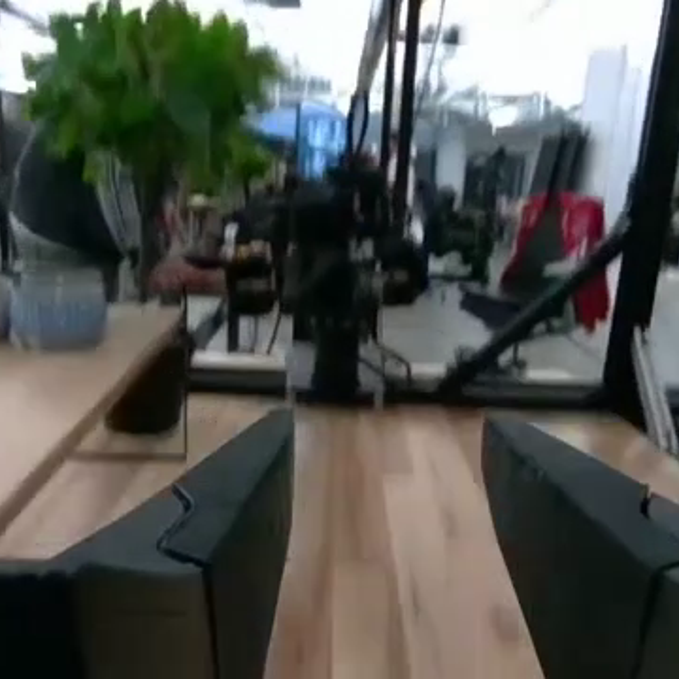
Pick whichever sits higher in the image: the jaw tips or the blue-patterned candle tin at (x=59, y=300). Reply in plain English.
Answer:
In the image, the blue-patterned candle tin at (x=59, y=300) appears higher than the jaw tips.
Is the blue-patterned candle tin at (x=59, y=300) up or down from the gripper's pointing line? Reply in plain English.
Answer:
In the end effector's frame, pointing straight at the blue-patterned candle tin at (x=59, y=300) requires the gripper to move down.
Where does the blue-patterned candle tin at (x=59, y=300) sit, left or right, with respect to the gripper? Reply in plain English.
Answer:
Relative to the gripper, the blue-patterned candle tin at (x=59, y=300) is on the left.
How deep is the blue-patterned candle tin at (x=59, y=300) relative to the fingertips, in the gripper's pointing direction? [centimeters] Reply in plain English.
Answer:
The forward distance from the fingertips along the gripper's axis to the blue-patterned candle tin at (x=59, y=300) is 28.5 centimeters.
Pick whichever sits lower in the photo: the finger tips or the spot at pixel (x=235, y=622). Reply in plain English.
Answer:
In the photo, the spot at pixel (x=235, y=622) appears lower than the finger tips.
